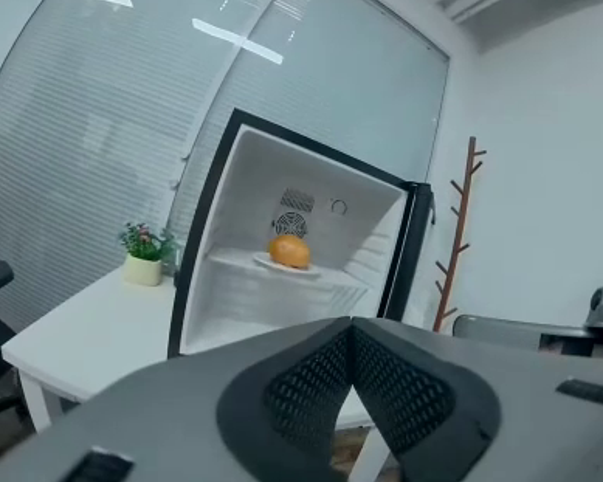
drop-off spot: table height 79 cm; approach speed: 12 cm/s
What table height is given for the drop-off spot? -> 79 cm
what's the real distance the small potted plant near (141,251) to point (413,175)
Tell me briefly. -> Roughly 116.9cm.
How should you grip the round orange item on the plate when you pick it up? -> Gently, without squeezing hard.
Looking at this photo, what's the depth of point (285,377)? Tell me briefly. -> Roughly 7.3cm from the viewpoint.
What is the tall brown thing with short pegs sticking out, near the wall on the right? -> It looks like a wooden coat rack.
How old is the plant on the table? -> I can't tell from the photo.
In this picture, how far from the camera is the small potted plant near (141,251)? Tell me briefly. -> Roughly 70.1cm.
